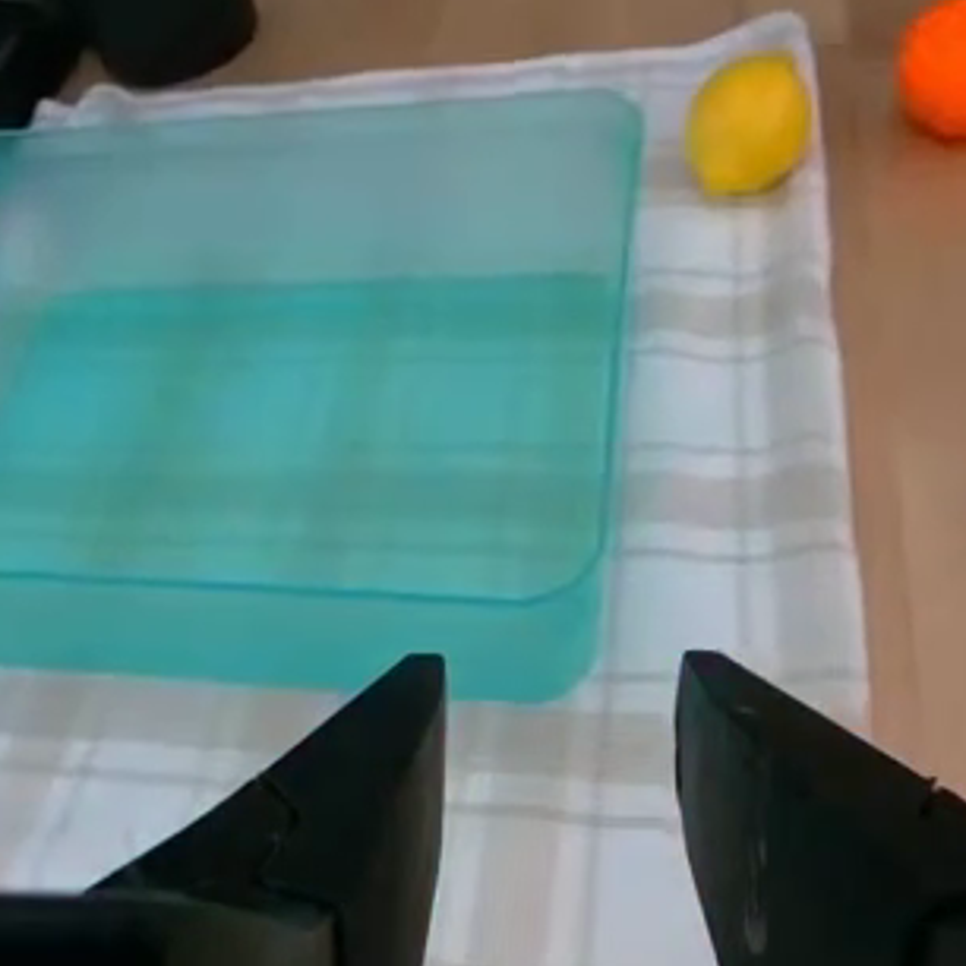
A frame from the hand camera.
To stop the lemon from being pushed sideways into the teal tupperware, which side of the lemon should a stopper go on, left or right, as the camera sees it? left
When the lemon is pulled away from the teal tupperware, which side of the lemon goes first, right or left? right
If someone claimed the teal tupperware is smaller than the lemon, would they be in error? yes
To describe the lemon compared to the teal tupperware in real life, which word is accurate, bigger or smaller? smaller
